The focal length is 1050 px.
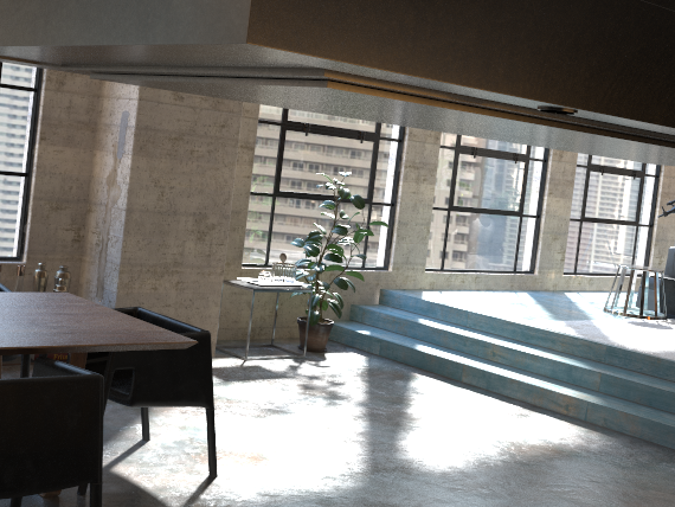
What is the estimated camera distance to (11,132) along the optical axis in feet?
25.0

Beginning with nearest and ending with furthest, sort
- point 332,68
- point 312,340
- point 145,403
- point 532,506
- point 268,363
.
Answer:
point 332,68
point 145,403
point 532,506
point 268,363
point 312,340

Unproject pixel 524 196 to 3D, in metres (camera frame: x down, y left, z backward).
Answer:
(-0.63, -2.04, -11.43)

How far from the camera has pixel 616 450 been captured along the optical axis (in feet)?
22.2

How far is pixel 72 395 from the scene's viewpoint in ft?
12.8

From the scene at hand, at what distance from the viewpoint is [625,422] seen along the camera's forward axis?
722cm

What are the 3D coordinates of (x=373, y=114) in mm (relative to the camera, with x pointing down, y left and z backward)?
(-138, -36, -1036)

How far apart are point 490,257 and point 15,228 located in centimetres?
530

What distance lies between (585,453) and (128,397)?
10.1 ft

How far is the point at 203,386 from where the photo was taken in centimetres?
518

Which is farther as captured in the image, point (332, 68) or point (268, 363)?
point (268, 363)

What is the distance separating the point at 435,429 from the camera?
22.2 ft

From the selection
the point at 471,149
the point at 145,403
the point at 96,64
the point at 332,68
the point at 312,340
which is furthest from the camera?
the point at 471,149

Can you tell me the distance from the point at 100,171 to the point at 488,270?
4.80 metres

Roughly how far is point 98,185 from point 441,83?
748 centimetres

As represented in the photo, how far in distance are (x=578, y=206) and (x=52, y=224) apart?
21.3 ft

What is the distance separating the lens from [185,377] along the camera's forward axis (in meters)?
5.10

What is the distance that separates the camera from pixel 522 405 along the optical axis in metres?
7.78

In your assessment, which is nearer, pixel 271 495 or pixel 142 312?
pixel 271 495

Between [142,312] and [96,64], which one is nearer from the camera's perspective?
[96,64]

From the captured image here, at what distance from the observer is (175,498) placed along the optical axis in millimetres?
4943

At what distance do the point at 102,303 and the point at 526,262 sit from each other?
541cm

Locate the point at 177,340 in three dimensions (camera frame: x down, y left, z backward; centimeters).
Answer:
(39, 72, -473)
